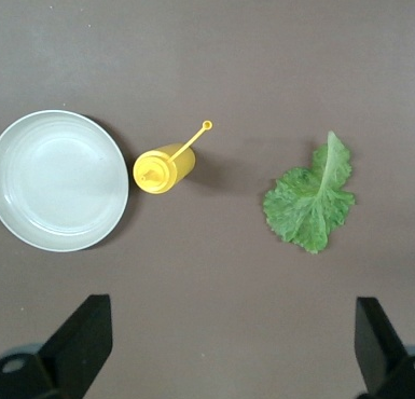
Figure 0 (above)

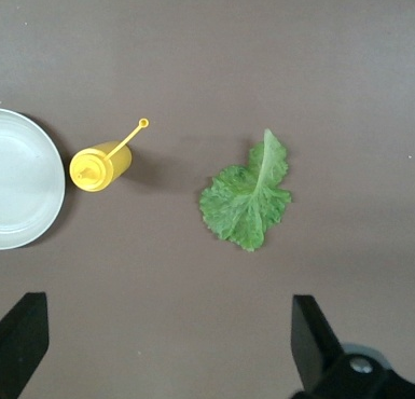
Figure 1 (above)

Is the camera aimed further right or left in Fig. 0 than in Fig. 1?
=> Left.
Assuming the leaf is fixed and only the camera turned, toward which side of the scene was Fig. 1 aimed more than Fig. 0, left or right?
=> Right.
